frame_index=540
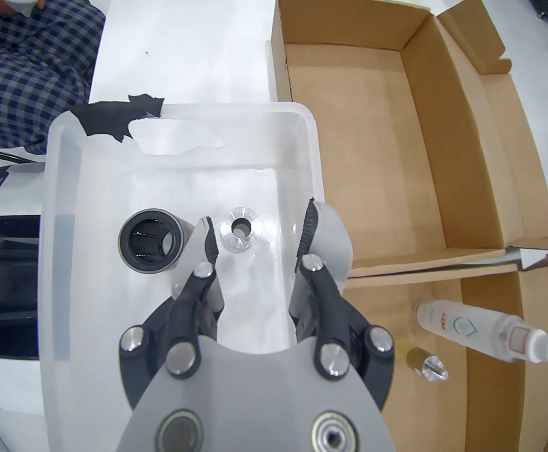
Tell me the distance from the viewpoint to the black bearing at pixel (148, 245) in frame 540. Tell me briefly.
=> 18.6 cm, roughly.
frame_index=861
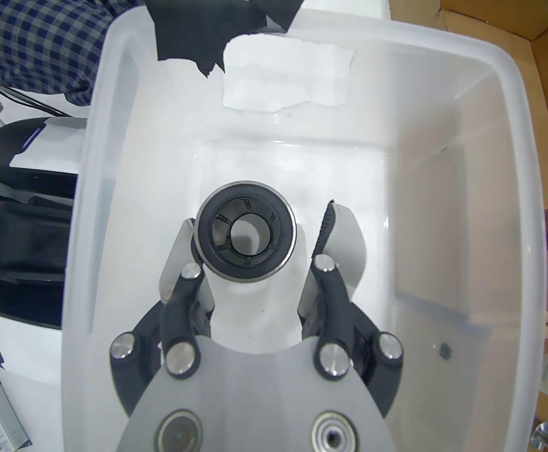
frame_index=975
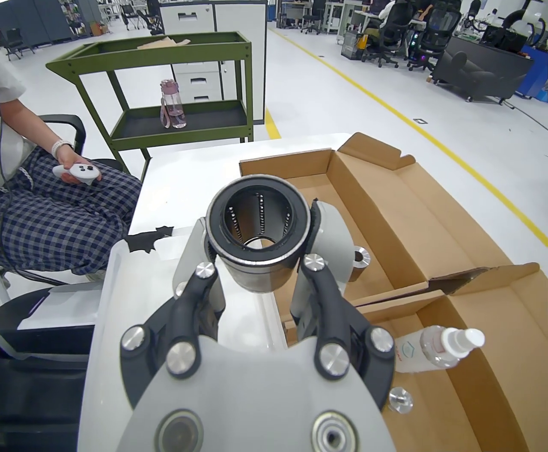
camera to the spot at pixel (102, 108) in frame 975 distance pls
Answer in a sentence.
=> The depth is 220.1 cm.
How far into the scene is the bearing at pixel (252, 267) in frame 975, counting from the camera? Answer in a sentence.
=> The bearing at pixel (252, 267) in frame 975 sits about 9.7 cm away.
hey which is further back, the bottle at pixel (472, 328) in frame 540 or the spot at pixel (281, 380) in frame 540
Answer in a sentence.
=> The bottle at pixel (472, 328) in frame 540 is the more distant one.
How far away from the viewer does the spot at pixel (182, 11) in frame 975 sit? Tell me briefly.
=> 139.9 cm or so.
